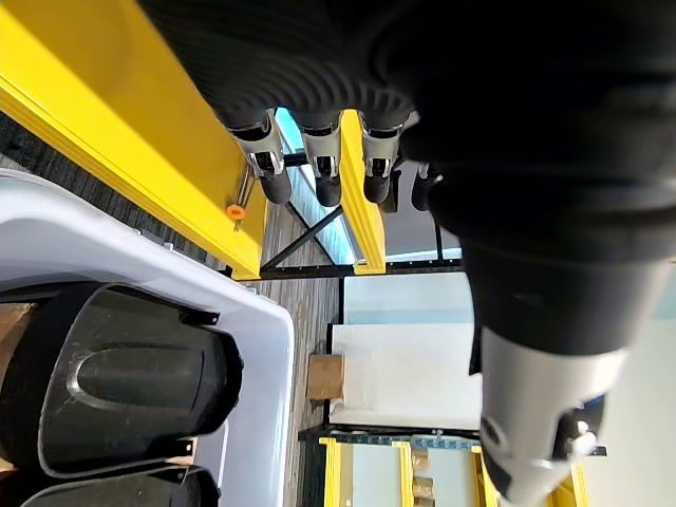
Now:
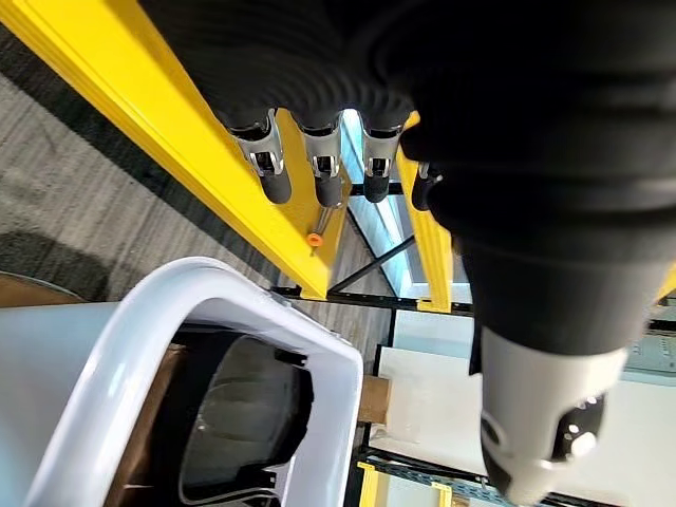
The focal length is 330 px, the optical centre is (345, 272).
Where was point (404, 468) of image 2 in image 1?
[364, 435]
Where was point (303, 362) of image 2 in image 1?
[215, 321]
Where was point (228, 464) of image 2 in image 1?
[132, 439]
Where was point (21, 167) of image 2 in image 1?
out of view
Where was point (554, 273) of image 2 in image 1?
on the gripper
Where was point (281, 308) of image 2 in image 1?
[156, 247]
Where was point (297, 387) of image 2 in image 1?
[220, 355]
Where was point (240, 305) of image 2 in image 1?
[89, 236]
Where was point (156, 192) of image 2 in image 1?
[30, 166]
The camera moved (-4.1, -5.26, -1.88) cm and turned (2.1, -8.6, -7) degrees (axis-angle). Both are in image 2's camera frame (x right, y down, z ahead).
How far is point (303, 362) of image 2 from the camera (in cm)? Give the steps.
Match in image 1: (215, 321)
Lens distortion: small
Without the rotation = (215, 321) rotated by (-2.1, 8.6, 7) degrees = (263, 318)
Shift in y = 318 − 362 = -44 px
Pixels from centre = 318 − 272 = 46 px
Depth = (focal length × move down − pixels from centre × move ahead) / shift = (330 × (-5.26) − 46 × (-1.88)) / (-44) = (-1735.8 − (-86.48)) / (-44) = -1649.32 / (-44) = 37.5 cm
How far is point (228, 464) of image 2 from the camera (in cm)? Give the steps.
Match in image 1: (132, 439)
Lens distortion: small
Without the rotation = (132, 439) rotated by (-2.1, 8.6, 7) degrees = (176, 417)
Shift in x = 176 − 228 = -52 px
Pixels from centre = 176 − 345 = -169 px
Depth = (focal length × move right − pixels from centre × move ahead) / shift = (330 × (-4.1) − (-169) × (-1.88)) / (-52) = (-1353 − 317.72) / (-52) = -1670.72 / (-52) = 32.1 cm
